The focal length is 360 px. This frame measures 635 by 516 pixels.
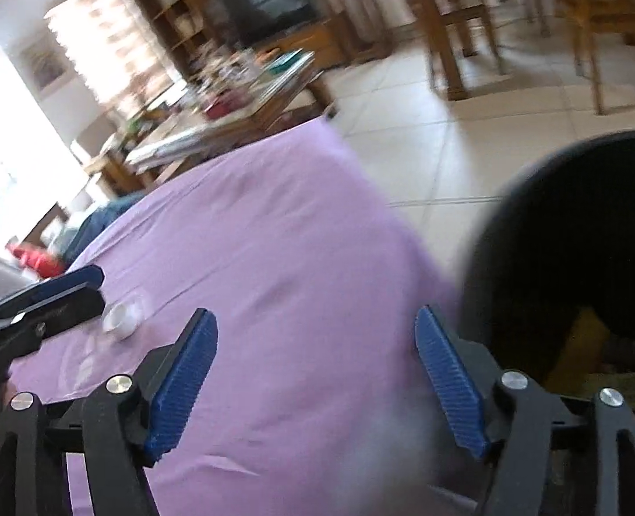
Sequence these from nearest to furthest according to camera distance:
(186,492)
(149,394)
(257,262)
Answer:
1. (149,394)
2. (186,492)
3. (257,262)

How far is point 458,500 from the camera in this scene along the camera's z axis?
11.6 cm

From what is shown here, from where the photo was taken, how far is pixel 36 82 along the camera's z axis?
2.394 m

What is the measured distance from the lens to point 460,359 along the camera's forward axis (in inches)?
3.41

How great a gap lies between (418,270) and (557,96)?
5.778 feet

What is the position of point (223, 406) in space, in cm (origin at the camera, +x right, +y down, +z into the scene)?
(-5.7, 9.2, 20.1)

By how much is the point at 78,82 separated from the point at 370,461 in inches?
160.63

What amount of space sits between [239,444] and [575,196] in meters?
0.258

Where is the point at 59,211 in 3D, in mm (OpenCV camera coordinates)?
(-2121, -330, 2380)

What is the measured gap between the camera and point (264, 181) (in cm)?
36.5

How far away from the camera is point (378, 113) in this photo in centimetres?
198.4

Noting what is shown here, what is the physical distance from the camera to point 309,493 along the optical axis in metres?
0.143

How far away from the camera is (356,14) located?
263.8 centimetres

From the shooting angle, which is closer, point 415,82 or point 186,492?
point 186,492

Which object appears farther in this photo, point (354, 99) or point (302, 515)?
point (354, 99)

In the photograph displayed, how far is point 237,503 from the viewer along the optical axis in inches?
5.93

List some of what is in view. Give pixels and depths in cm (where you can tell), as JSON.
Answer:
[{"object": "black bin", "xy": [633, 253]}, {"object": "tiled floor", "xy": [441, 136], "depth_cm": 154.6}]

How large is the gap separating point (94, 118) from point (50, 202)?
1004 millimetres
